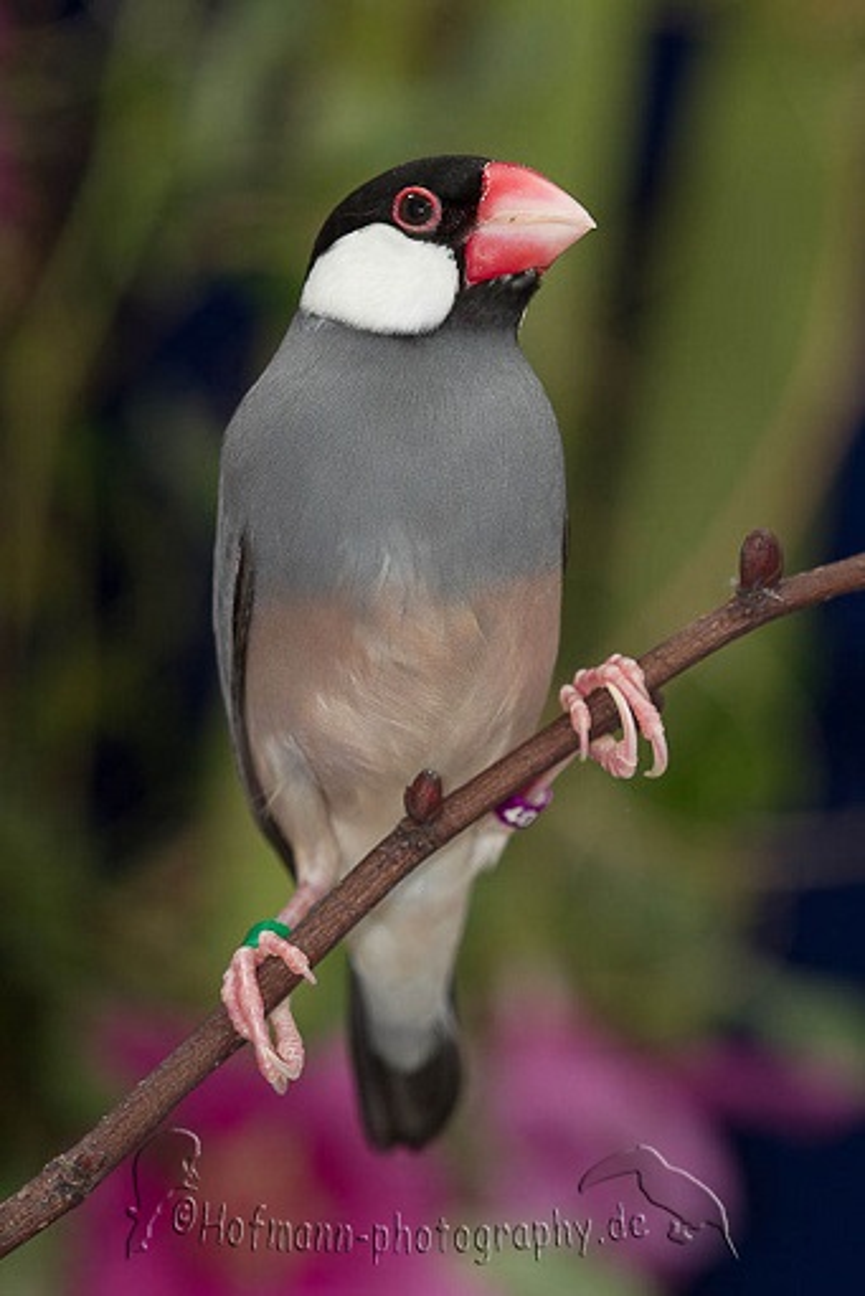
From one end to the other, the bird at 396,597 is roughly 14.0 centimeters.
